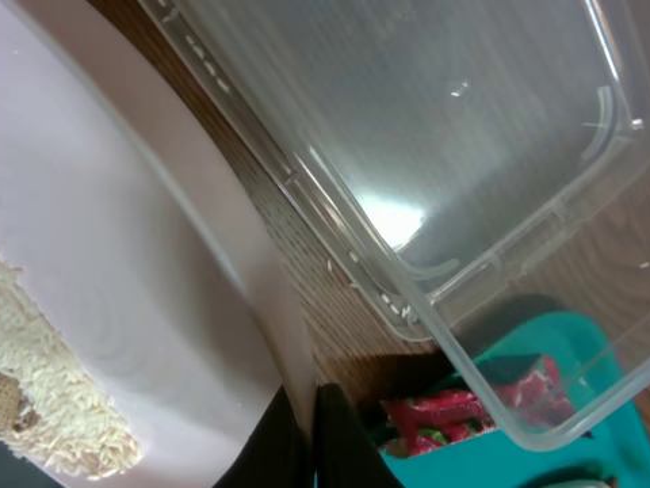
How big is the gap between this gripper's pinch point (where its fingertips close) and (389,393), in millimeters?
180

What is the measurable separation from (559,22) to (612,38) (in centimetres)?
3.6

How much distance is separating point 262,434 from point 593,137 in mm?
259

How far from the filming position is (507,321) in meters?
0.268

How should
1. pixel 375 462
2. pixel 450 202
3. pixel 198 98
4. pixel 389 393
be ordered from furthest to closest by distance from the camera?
pixel 389 393 > pixel 450 202 > pixel 198 98 > pixel 375 462

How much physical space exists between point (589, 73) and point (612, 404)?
0.175m

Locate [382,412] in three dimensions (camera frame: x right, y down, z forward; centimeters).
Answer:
(3.4, 10.0, 26.0)

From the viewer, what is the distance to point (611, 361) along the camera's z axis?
165 millimetres

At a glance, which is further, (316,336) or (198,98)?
(316,336)

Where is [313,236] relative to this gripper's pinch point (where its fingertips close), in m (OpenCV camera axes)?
(-0.002, -0.038, 0.127)

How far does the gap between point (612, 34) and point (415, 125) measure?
0.122 meters

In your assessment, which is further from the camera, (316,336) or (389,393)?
(389,393)

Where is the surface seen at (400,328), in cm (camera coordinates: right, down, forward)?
(4.2, 4.8, 25.0)

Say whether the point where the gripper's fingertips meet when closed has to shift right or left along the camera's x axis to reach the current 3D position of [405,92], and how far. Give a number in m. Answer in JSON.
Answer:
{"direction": "right", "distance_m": 0.043}

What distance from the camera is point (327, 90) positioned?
0.206 m

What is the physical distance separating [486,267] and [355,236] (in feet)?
0.273

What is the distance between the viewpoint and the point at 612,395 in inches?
6.16

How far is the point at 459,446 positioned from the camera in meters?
0.284

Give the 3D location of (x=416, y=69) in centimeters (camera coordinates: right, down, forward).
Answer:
(4.4, -8.4, 21.5)

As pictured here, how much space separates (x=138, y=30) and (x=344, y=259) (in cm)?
14.0

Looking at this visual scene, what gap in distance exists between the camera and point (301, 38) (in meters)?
0.197

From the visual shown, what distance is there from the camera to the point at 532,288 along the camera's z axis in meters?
0.268

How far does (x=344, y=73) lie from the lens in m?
0.206

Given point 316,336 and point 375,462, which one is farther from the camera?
point 316,336

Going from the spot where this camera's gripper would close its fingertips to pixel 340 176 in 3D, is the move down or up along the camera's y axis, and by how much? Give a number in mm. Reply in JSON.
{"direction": "up", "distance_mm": 67}

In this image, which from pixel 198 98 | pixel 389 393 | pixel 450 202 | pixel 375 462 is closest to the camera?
pixel 375 462

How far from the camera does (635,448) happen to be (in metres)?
0.314
